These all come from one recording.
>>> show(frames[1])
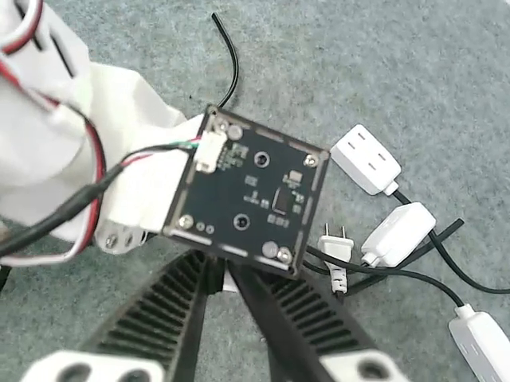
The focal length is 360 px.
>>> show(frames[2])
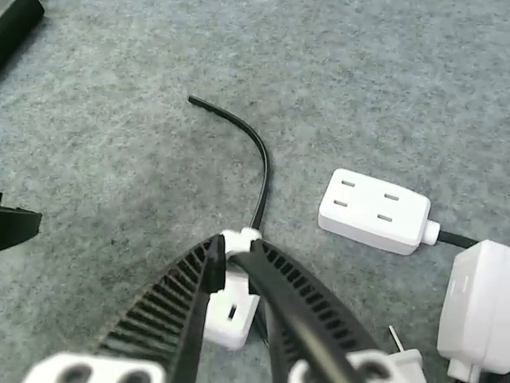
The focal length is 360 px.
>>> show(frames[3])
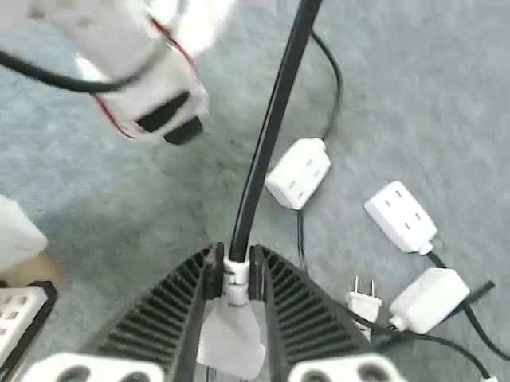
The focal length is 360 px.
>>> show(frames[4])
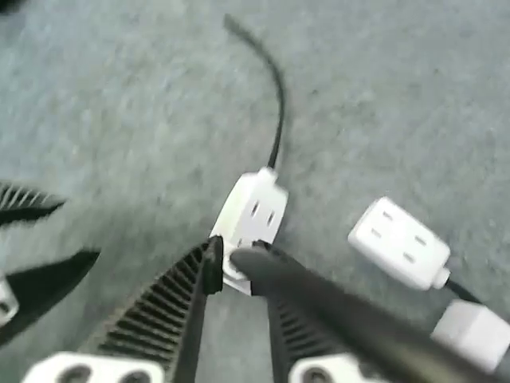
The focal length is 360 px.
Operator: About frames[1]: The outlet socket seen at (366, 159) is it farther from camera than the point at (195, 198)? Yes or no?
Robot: Yes.
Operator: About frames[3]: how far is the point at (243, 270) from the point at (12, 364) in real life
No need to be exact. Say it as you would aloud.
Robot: Twenty centimetres.
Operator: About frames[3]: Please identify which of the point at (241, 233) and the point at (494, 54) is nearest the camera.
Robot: The point at (241, 233).
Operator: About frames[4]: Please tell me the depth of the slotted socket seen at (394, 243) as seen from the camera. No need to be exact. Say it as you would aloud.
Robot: Twenty centimetres.
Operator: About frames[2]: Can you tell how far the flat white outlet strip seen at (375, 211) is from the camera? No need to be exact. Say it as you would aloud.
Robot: Seventeen centimetres.
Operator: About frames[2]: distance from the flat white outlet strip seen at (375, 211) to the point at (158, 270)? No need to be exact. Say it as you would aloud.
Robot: Twelve centimetres.
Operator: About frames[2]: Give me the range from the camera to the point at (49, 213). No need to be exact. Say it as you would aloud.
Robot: Twenty-two centimetres.
